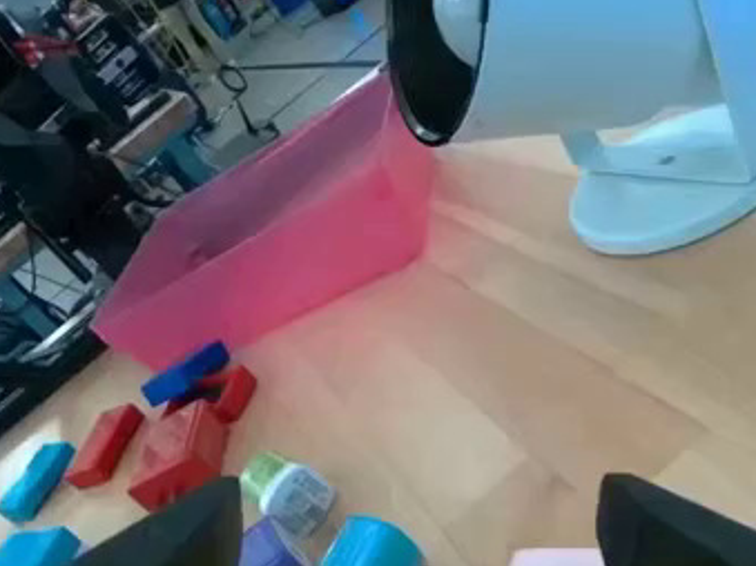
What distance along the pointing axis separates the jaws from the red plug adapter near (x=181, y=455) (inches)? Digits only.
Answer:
10.3
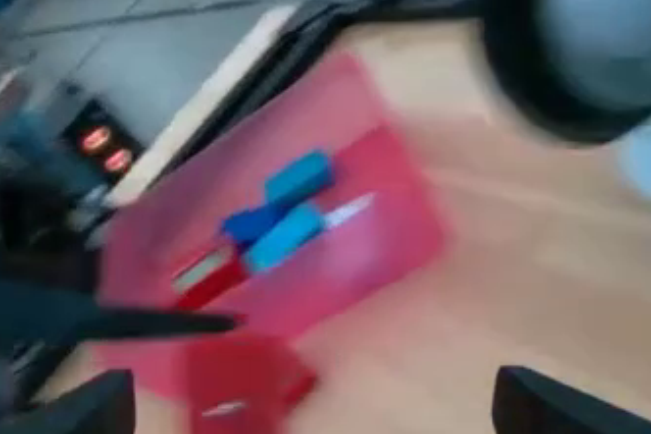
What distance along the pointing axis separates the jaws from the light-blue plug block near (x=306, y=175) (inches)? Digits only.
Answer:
16.5
